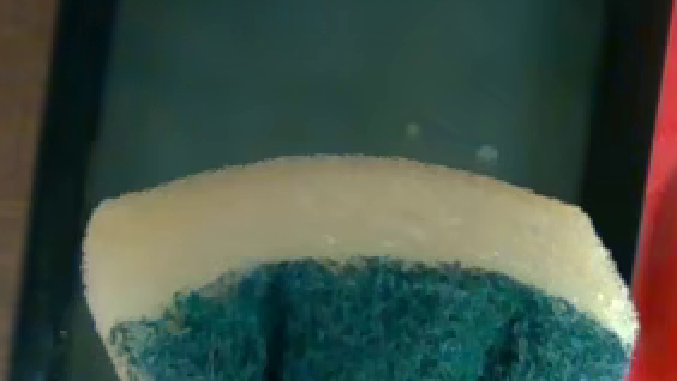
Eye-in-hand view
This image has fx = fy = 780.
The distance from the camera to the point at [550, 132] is 11.2 inches.
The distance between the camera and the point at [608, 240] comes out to 10.2 inches.
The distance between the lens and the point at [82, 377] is 10.4 inches.
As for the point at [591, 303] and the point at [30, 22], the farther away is the point at [30, 22].
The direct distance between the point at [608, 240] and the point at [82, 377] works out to 7.3 inches.
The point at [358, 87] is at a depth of 11.0 inches.
